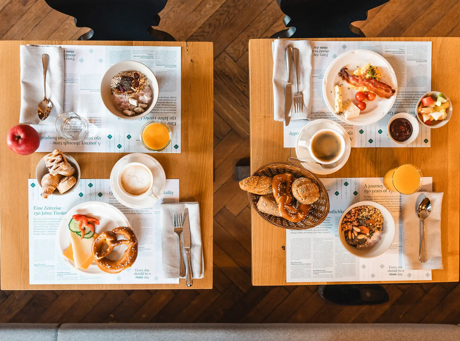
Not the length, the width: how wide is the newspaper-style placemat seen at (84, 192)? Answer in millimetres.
373 millimetres.
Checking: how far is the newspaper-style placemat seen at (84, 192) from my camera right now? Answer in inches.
42.2 inches.
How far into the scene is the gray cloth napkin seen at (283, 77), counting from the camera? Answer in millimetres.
1065 millimetres.
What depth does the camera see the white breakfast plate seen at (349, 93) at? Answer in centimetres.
106.2 centimetres.
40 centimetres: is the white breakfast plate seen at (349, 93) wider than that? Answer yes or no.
No.
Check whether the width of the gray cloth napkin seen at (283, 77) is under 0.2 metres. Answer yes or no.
Yes.
